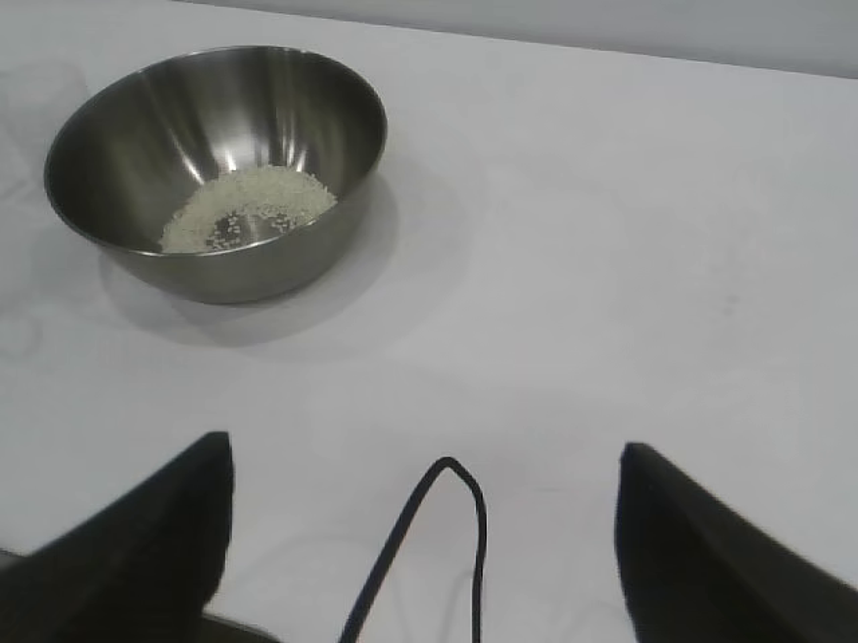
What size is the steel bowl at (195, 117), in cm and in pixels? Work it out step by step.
Physical span ≈ 20.1 cm
Opposite edges: (64, 125), (367, 207)
Apparent span = √((367 - 64)² + (207 - 125)²) = 314 px
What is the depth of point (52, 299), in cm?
46.8
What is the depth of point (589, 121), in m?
0.604
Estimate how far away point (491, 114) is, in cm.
61.2
